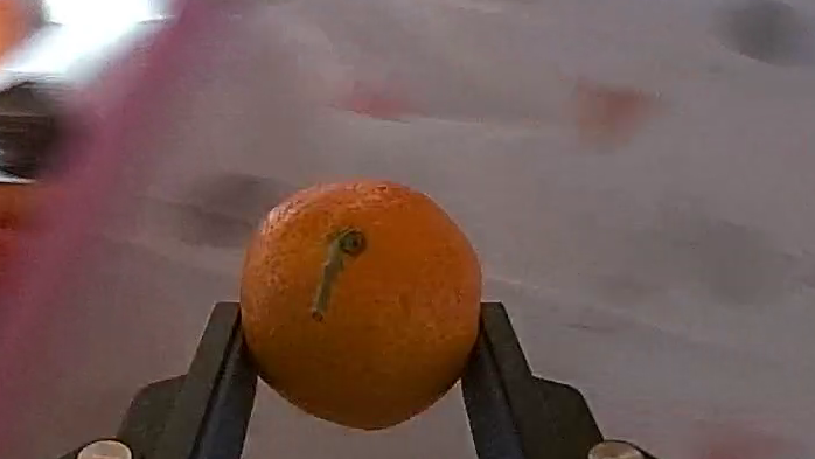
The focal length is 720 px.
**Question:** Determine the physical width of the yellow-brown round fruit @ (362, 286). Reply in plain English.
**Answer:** 1.4 inches, roughly.

